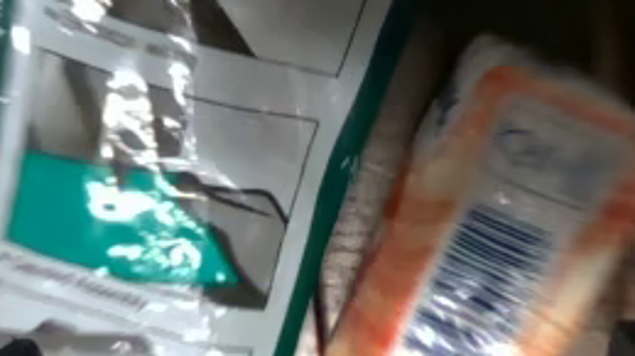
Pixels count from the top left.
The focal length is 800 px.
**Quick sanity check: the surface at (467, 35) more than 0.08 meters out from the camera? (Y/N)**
Y

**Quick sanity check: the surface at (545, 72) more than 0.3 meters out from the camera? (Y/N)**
N

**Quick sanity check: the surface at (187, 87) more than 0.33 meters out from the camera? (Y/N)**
N

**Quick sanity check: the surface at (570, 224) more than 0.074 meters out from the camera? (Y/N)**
Y

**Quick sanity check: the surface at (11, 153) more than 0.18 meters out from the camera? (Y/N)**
N

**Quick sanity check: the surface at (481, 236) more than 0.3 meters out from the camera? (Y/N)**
N

